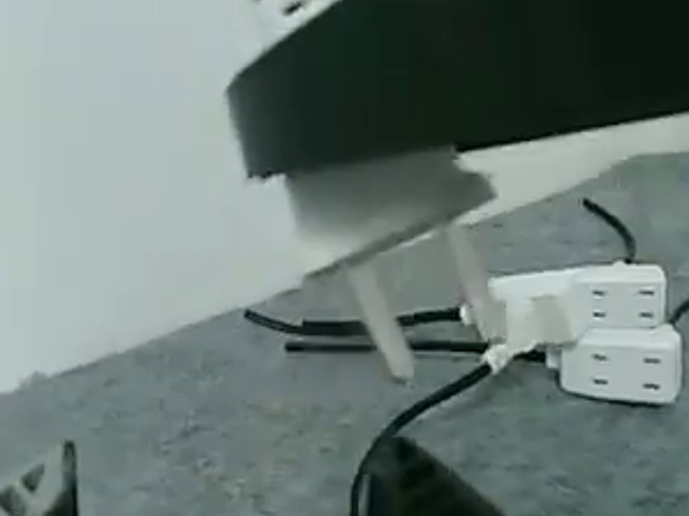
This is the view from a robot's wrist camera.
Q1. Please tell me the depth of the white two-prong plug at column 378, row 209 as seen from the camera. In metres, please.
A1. 0.118 metres.

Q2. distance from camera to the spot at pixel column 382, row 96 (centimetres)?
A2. 9.9 centimetres.

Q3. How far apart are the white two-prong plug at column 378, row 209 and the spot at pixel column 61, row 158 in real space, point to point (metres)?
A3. 0.423 metres.

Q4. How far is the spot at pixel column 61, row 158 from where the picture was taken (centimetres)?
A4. 51.3 centimetres.

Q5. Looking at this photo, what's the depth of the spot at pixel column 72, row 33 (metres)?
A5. 0.499 metres.

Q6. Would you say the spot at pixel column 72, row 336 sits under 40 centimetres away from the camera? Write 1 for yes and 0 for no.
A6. 0

